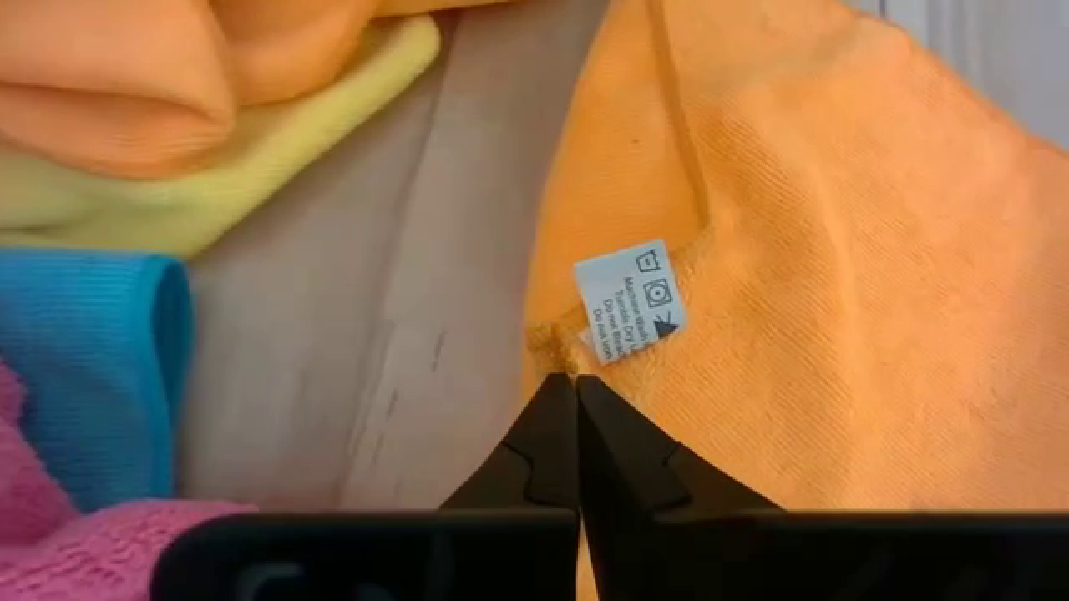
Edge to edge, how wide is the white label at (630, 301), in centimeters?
2.2
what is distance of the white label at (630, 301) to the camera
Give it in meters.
0.124
